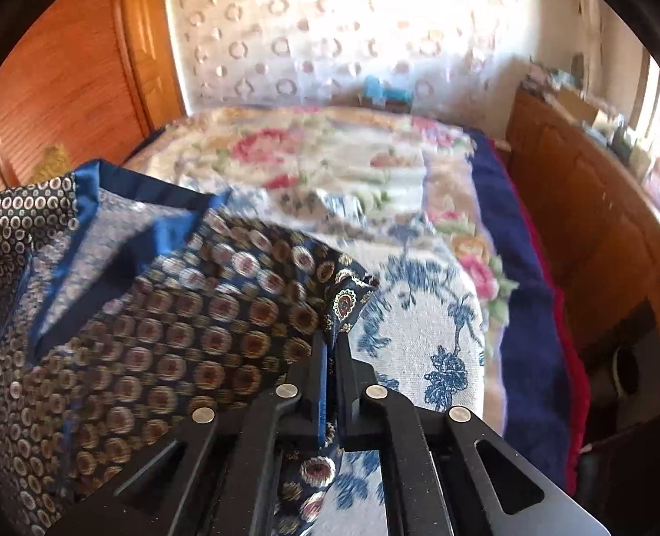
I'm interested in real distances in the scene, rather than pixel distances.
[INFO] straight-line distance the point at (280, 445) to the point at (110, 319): 0.137 metres
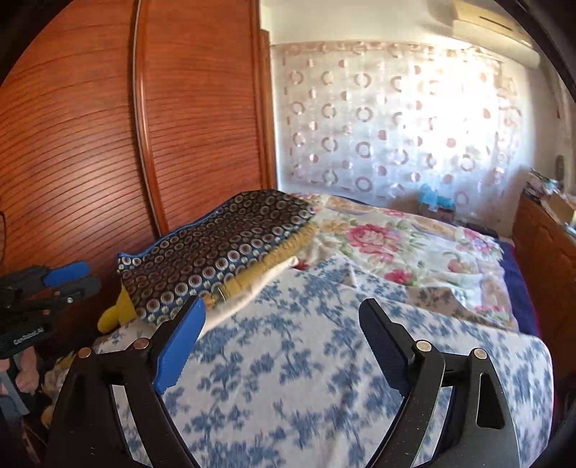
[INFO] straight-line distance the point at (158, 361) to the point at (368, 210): 1.251 metres
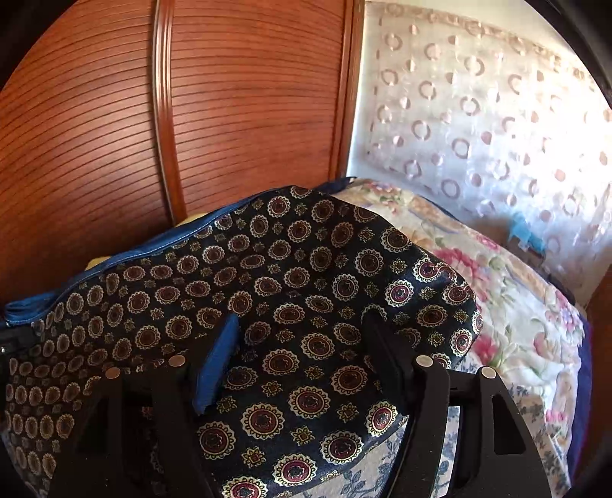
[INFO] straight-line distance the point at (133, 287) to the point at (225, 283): 0.073 metres
